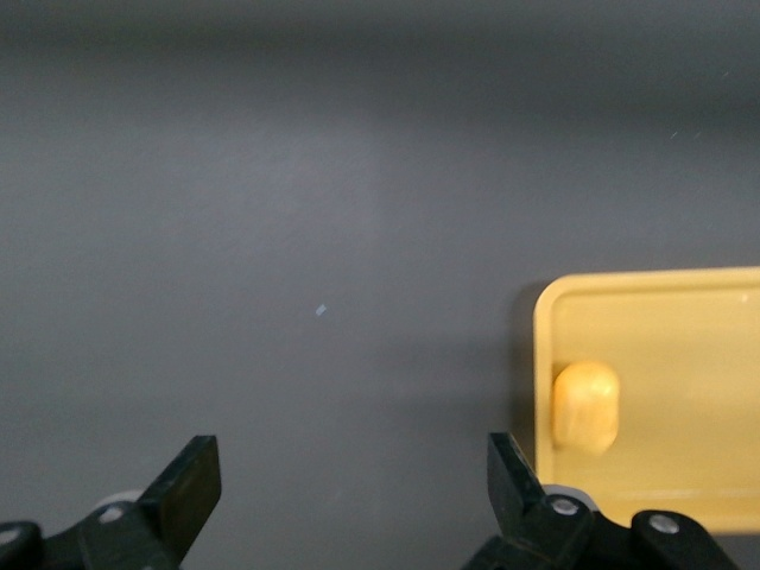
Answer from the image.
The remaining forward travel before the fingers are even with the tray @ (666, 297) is 306 millimeters.
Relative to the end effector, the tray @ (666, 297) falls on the right.
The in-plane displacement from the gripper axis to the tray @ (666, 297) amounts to 299 millimeters to the right and 28 millimeters up.
